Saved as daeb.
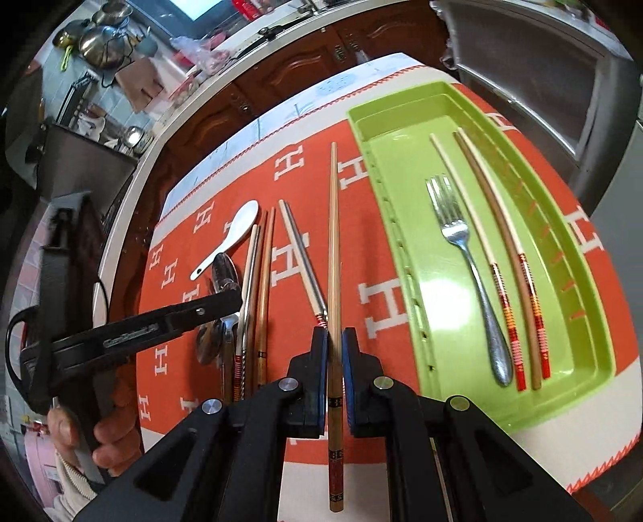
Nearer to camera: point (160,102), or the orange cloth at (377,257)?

The orange cloth at (377,257)

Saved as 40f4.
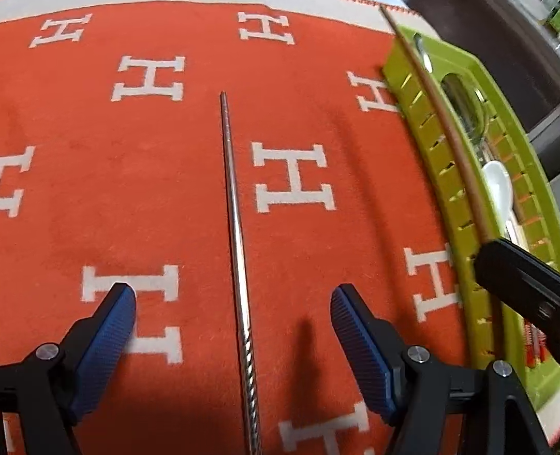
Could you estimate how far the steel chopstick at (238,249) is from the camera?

152 mm

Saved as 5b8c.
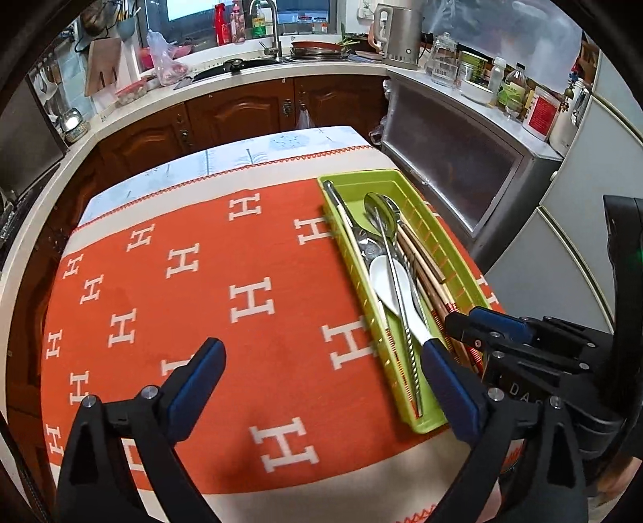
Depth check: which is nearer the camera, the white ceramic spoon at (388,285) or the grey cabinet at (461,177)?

The white ceramic spoon

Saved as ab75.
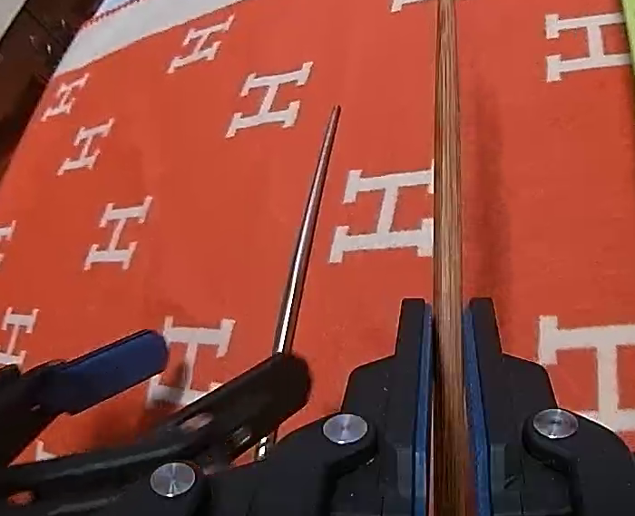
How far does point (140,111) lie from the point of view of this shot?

374 mm

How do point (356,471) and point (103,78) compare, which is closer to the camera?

Point (356,471)

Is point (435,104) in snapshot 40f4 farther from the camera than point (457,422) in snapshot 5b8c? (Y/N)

Y

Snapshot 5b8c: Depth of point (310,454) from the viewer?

170 mm

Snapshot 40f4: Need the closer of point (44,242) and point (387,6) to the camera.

Point (44,242)

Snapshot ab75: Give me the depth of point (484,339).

106 mm

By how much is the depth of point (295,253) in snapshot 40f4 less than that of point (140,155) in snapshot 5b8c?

464 mm

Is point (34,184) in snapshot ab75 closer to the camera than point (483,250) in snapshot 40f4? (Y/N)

N

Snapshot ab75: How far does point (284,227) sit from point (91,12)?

591 mm

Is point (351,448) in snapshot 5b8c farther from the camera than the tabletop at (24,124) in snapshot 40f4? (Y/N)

Y

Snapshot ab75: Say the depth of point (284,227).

255 mm

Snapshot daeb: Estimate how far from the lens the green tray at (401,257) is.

151 mm

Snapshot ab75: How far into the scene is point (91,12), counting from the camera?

661 mm

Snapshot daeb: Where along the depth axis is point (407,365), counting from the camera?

161 mm

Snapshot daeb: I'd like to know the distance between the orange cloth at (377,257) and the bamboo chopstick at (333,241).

67 mm

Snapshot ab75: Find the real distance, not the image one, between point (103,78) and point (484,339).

430 mm

